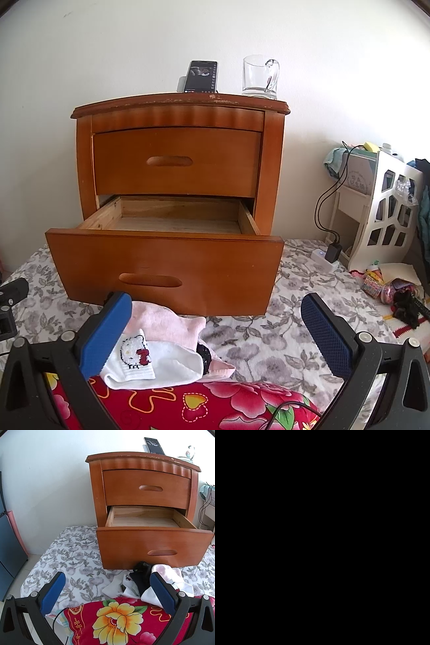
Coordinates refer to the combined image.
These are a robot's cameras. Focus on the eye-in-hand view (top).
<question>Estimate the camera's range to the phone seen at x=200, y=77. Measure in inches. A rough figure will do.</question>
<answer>17 in</answer>
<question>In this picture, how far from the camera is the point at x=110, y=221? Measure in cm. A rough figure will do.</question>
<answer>48 cm</answer>
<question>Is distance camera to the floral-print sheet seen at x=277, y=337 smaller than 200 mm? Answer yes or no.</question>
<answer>no</answer>
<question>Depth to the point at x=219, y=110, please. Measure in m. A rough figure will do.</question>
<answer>0.38 m</answer>
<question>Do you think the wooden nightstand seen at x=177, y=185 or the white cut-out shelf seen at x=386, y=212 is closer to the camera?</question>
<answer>the wooden nightstand</answer>
